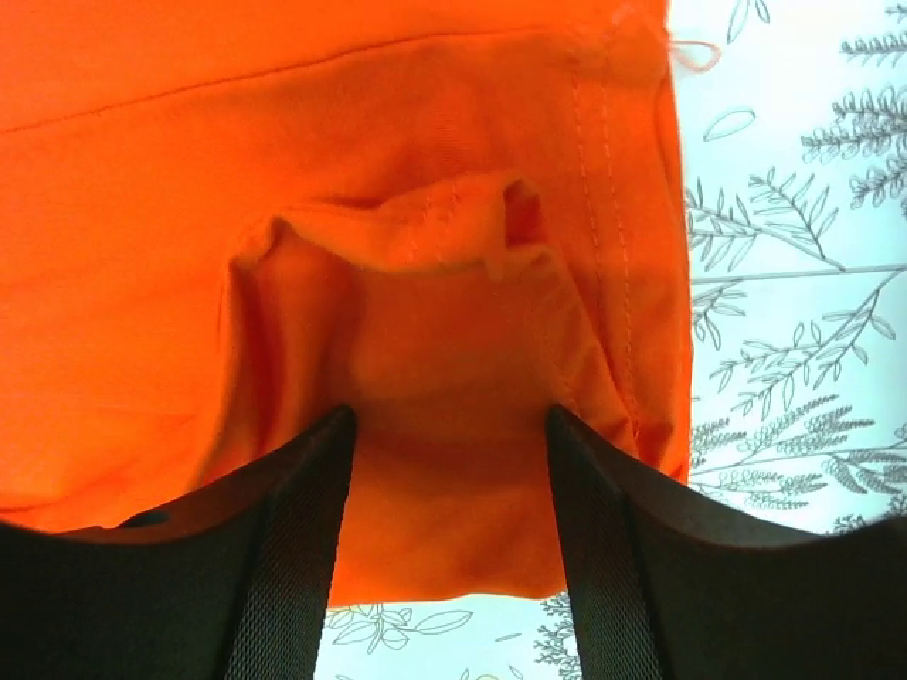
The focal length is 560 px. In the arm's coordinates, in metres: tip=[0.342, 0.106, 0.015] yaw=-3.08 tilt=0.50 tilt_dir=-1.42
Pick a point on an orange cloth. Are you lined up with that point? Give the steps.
Orange cloth: at (281, 211)
Going straight down, the gripper lands at: (448, 417)
Offset right in the picture ≈ -0.038 m
Offset up in the picture ≈ 0.054 m
Picture right, in the arm's axes = (cos(yaw), sin(yaw)) = (cos(-3.08), sin(-3.08)) = (-0.998, -0.062)
Picture up, in the arm's axes = (-sin(yaw), cos(yaw)) = (0.062, -0.998)
Move = offset right * picture right + offset up * picture up = -0.038 * (-0.998, -0.062) + 0.054 * (0.062, -0.998) = (0.041, -0.052) m
New position = tip + move = (0.342, 0.106) + (0.041, -0.052) = (0.383, 0.054) m
Length of the move = sqrt(0.041^2 + (-0.052)^2) = 0.066 m
Lined up (within 0.02 m)? 0.066 >= 0.02, so no
